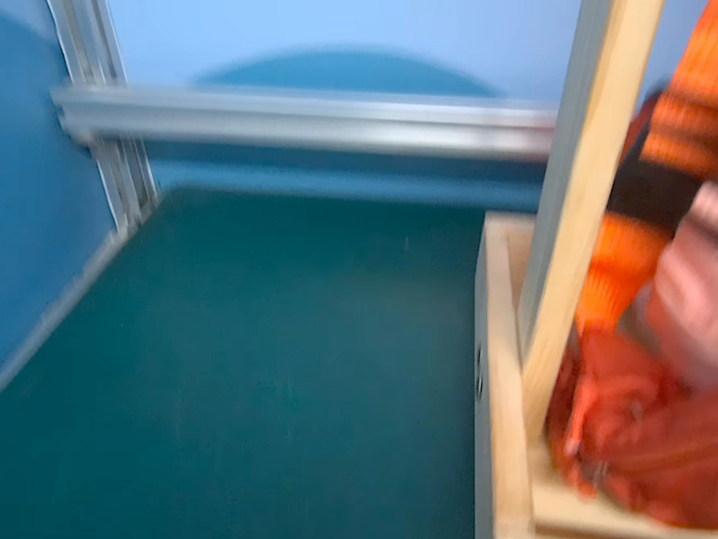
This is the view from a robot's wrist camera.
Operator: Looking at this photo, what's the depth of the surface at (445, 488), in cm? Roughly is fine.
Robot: From the lens, the surface at (445, 488) is about 26 cm away.
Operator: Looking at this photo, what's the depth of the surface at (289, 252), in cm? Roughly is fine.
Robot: From the lens, the surface at (289, 252) is about 41 cm away.
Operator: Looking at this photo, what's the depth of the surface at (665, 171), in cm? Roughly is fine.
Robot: From the lens, the surface at (665, 171) is about 23 cm away.
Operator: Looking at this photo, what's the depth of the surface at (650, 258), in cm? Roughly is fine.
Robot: From the lens, the surface at (650, 258) is about 25 cm away.
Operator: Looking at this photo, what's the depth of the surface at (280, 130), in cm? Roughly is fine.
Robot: From the lens, the surface at (280, 130) is about 43 cm away.
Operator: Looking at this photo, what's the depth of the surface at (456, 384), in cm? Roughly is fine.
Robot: From the lens, the surface at (456, 384) is about 31 cm away.
